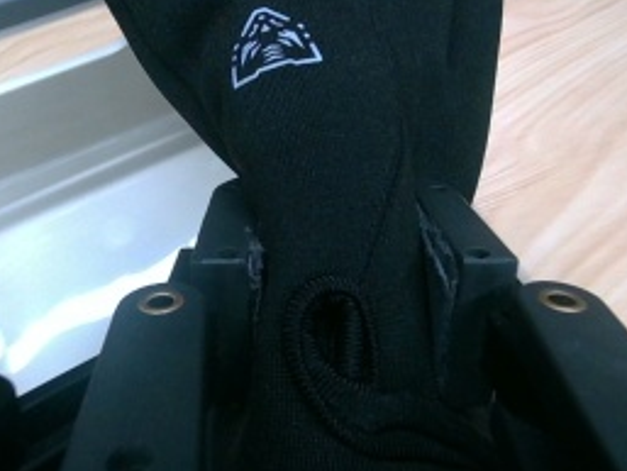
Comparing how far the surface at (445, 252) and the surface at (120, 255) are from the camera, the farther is the surface at (120, 255).
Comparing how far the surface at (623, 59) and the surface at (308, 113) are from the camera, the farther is the surface at (623, 59).
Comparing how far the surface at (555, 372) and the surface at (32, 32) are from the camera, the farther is the surface at (32, 32).
